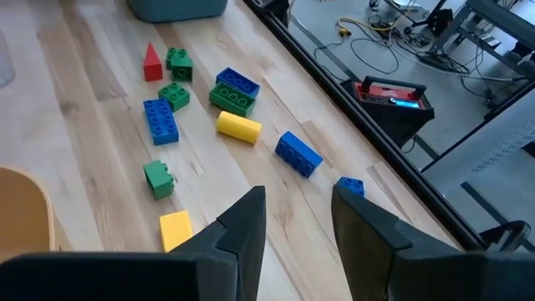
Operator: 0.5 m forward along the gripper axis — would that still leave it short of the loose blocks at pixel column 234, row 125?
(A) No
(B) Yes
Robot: (A)
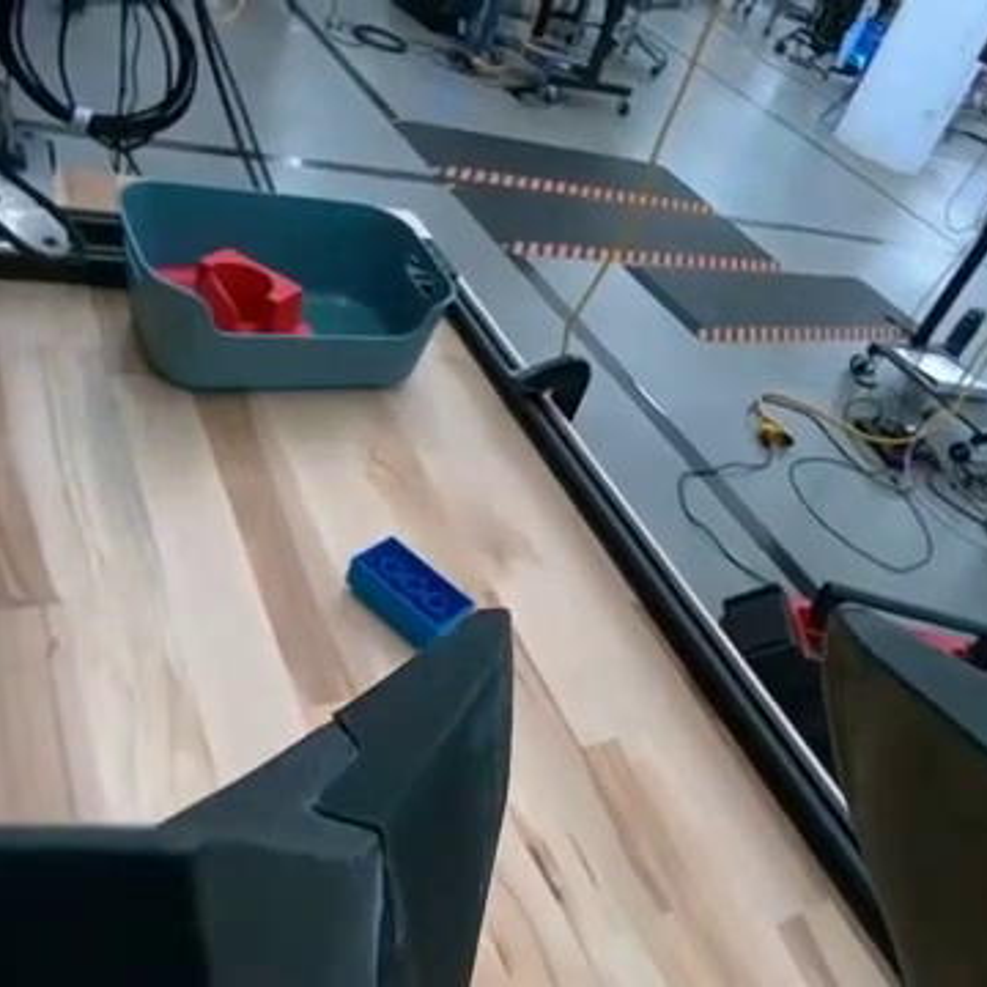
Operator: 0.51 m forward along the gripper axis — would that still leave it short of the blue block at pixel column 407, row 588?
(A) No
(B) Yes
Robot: (A)
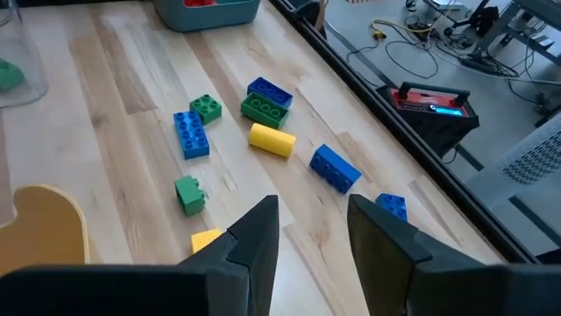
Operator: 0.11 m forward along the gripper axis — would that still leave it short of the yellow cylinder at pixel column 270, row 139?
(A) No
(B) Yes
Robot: (B)
